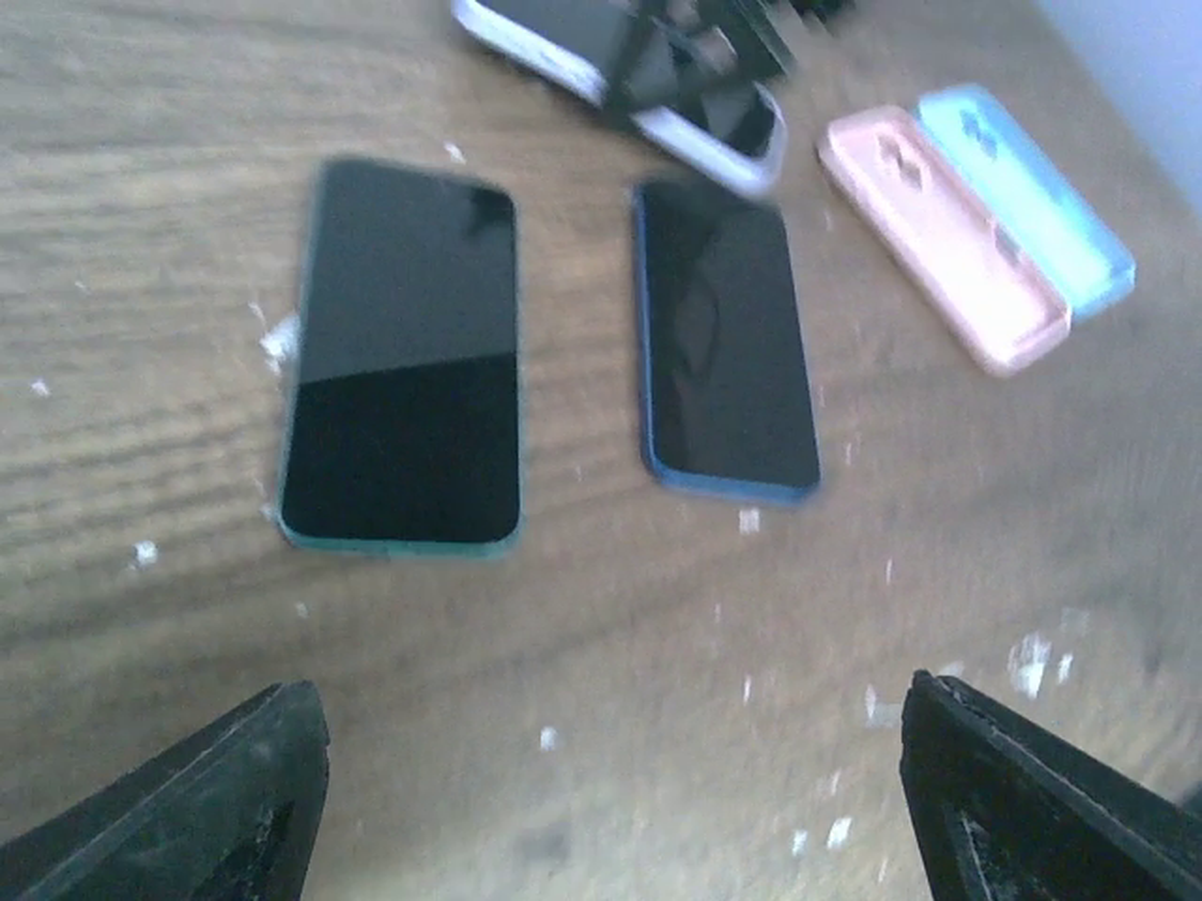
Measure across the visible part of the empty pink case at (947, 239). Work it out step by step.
Physical size: about 16.4 cm
Opposite edges: (848, 117), (1041, 355)
Size in pixels = sqrt((1041 - 848)^2 + (355 - 117)^2) = 306 px
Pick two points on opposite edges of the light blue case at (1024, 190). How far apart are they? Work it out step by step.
Physical size: about 16.9 cm
Opposite edges: (942, 90), (1115, 300)
Size in pixels = sqrt((1115 - 942)^2 + (300 - 90)^2) = 272 px
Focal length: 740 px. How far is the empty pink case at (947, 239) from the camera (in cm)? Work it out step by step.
Distance = focal length * physical size / size in pixels = 740 * 16.4 / 306 = 39.7 cm
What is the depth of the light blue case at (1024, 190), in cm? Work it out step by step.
Distance = focal length * physical size / size in pixels = 740 * 16.9 / 272 = 46.0 cm
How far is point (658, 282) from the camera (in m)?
0.293
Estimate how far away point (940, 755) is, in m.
0.083
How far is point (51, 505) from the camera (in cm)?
19.1
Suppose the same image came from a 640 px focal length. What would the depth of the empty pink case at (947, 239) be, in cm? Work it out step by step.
Distance = focal length * physical size / size in pixels = 640 * 16.4 / 306 = 34.3 cm
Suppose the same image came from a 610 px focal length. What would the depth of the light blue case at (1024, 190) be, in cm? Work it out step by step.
Distance = focal length * physical size / size in pixels = 610 * 16.9 / 272 = 37.9 cm
